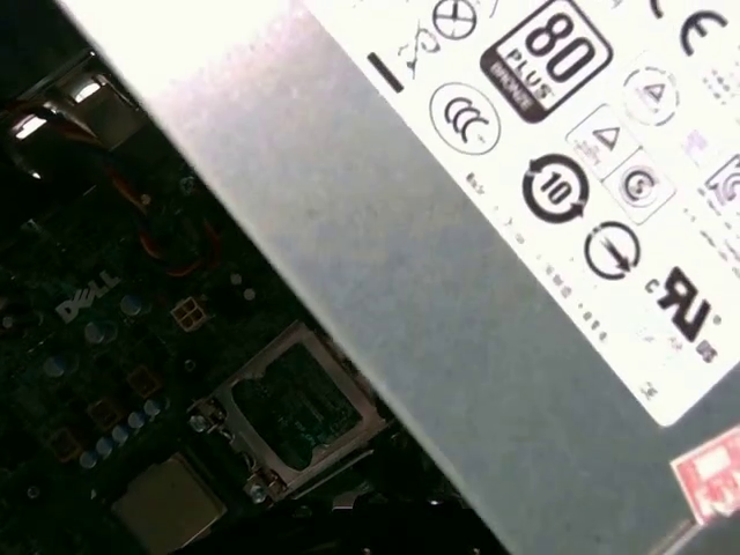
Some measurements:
Tell me the depth offset from the smooth grey metal box at 382,254 to pixel 211,523.

0.129 m

Tell me the depth offset from the white label at 578,127 to the cpu at 168,503.

0.126 m

How far away from the viewer does pixel 260,426 sit?

0.182 m

Tell me if pixel 285,446 is farther away than pixel 396,237.

yes

Which of pixel 663,141 and pixel 138,416 is the camera farther from?

pixel 138,416

Give me the depth of pixel 298,431.

0.182 m

